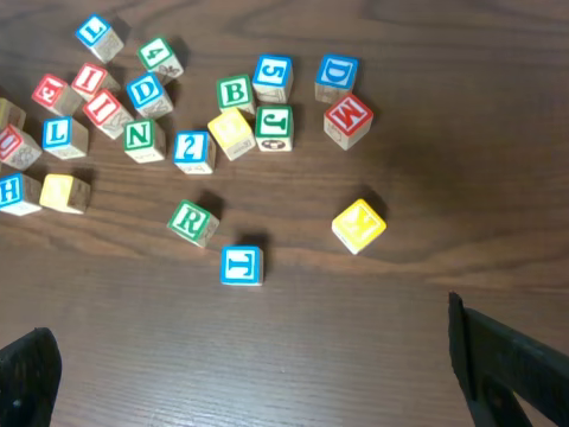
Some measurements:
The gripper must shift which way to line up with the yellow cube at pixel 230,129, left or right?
left
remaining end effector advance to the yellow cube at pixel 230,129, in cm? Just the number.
26.6
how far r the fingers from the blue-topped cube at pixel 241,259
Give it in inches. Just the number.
8.5
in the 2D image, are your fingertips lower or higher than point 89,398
higher
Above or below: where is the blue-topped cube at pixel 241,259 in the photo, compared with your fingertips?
above
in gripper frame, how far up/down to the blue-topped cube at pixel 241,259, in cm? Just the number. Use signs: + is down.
9.2
